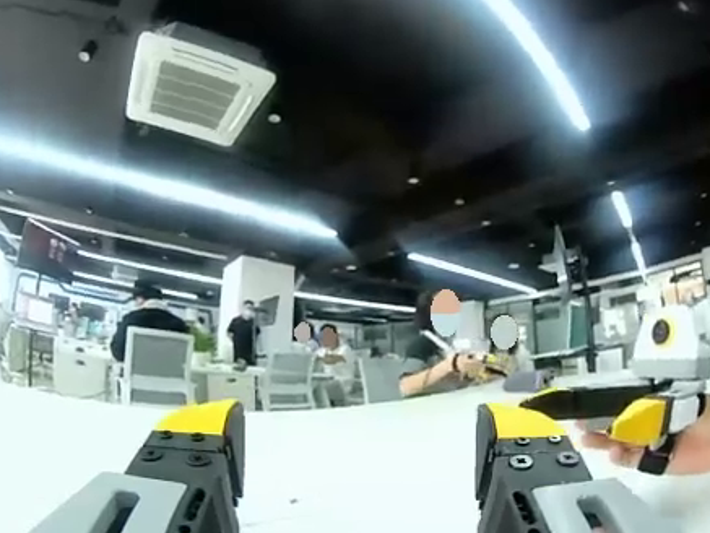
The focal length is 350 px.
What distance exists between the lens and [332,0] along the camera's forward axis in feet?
5.31

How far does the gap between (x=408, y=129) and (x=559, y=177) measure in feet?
5.96

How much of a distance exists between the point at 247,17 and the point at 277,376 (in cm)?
277.0

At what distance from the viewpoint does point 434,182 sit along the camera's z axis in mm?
3468

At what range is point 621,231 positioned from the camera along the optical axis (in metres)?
4.18

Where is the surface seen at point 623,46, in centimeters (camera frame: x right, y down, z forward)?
(187.4, -152.1, 147.2)

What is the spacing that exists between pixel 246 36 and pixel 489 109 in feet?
6.34

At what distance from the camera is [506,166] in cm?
310.4

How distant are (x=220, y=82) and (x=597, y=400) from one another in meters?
2.45

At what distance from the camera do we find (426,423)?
772 mm

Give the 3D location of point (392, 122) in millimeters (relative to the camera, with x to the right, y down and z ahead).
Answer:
(304, -1188, 2666)

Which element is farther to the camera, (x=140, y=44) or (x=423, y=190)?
(x=423, y=190)

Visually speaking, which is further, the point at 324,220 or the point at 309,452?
the point at 324,220

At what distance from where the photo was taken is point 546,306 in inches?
194.12

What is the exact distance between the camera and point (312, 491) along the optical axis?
0.36 meters

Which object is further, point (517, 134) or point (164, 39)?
point (517, 134)

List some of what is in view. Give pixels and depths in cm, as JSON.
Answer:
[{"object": "white table", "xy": [338, 494], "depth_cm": 34.8}]

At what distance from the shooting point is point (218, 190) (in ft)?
12.41
